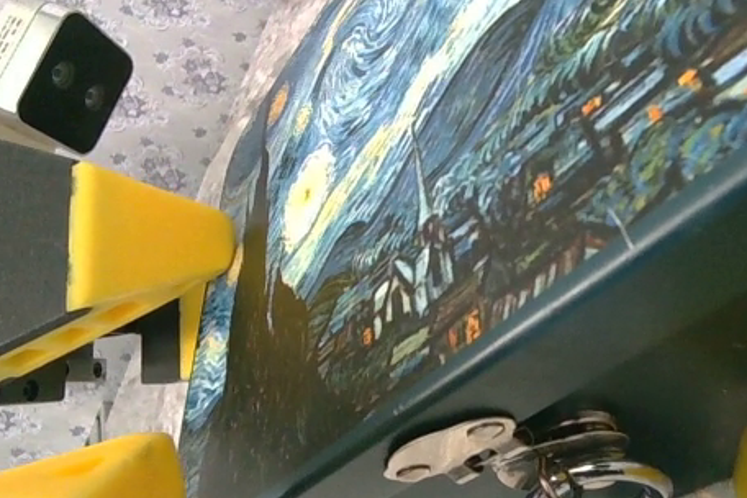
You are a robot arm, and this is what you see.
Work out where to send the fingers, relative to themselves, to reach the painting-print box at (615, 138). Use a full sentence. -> Using the gripper's own axes, the move from the fingertips to the painting-print box is 15 millimeters right, 52 millimeters up and 9 millimeters back.
